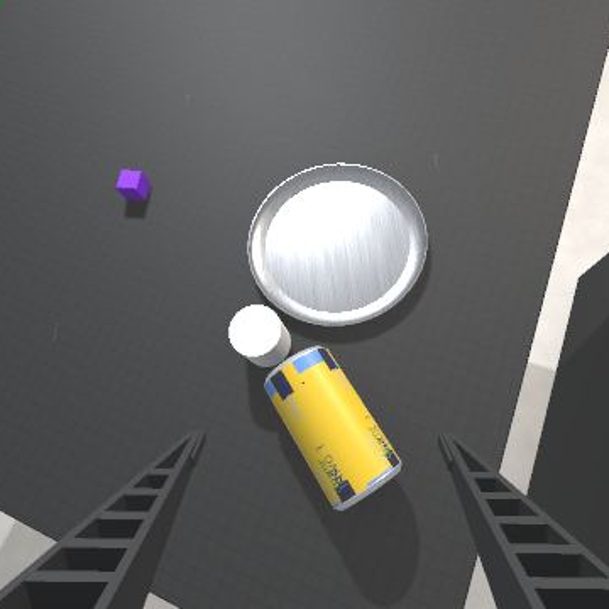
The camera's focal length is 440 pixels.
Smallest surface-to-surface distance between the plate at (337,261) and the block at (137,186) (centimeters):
13.9 cm
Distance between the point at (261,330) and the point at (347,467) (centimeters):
13.7 cm
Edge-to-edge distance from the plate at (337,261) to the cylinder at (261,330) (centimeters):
1.0 cm
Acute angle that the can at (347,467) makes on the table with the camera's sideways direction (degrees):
58°
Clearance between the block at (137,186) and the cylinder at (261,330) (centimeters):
20.6 cm
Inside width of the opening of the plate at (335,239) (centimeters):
18.3 cm
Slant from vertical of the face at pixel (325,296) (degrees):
90°
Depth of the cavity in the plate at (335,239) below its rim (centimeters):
1.0 cm
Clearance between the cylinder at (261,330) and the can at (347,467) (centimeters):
1.8 cm
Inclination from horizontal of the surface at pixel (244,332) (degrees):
0°
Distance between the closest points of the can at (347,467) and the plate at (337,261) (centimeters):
2.9 cm
